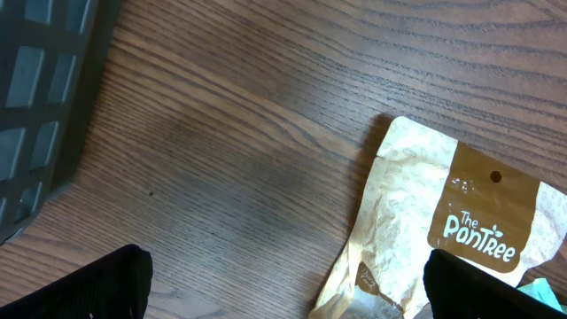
- Along the approach direction, how far must the gripper still advance to reach the brown pouch?
- Estimated 7.4 centimeters.
- Lateral offset direction of the brown pouch relative to the TCP: left or right?
- right
